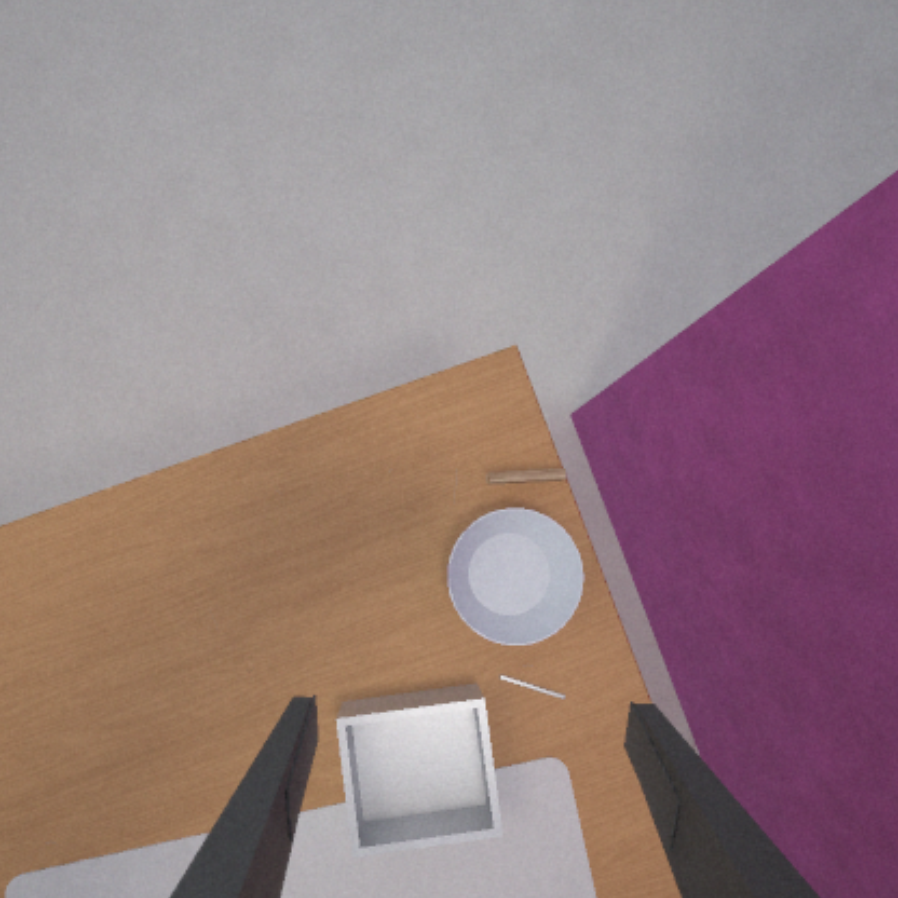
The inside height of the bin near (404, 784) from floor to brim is 3cm.
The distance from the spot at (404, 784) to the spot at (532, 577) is 17cm.
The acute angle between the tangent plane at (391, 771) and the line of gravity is 90 deg.
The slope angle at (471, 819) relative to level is 89 deg.
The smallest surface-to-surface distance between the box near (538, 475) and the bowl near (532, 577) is 2cm.
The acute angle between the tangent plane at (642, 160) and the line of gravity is 90 deg.
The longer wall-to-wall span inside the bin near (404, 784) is 9cm.
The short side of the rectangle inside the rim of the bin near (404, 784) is 8cm.
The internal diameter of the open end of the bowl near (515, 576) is 9cm.
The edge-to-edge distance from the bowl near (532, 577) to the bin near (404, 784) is 3cm.
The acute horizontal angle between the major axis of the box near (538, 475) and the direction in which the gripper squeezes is 4 deg.
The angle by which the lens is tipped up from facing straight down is 9 deg.
